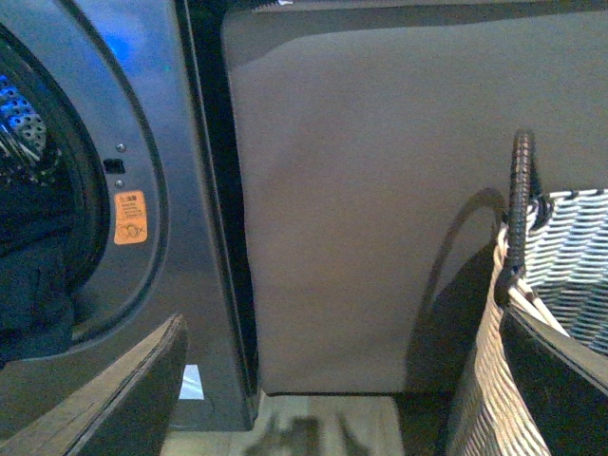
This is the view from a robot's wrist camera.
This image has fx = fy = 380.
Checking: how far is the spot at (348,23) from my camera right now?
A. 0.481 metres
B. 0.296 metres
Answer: B. 0.296 metres
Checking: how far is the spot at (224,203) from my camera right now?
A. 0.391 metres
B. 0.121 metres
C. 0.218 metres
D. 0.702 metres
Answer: A. 0.391 metres
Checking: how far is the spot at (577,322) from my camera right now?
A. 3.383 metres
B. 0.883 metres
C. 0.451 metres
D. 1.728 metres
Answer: C. 0.451 metres
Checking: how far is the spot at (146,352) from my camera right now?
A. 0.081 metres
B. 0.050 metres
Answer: A. 0.081 metres
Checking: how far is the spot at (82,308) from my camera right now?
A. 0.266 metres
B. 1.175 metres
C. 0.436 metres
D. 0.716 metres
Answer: C. 0.436 metres
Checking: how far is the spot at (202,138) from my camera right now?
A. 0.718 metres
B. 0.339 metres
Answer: B. 0.339 metres
